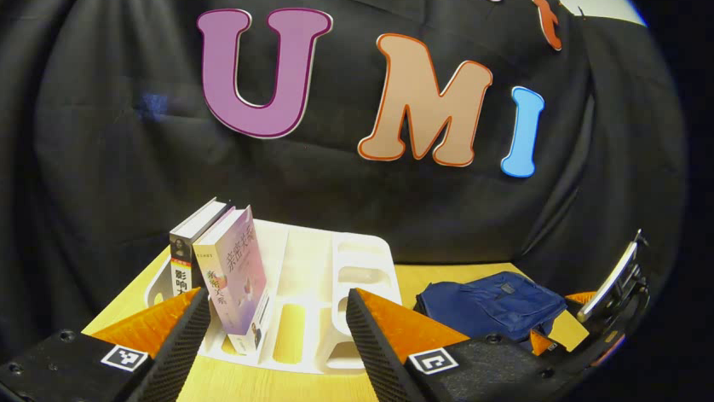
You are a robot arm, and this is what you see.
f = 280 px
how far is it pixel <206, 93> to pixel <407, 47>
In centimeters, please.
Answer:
about 45.6 cm
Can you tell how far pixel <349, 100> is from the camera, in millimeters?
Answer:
about 536 mm
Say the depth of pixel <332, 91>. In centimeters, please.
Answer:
about 52.0 cm
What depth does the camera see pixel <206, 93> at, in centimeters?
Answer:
about 46.6 cm
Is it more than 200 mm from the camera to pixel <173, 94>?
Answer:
yes
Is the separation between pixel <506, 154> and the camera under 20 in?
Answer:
no
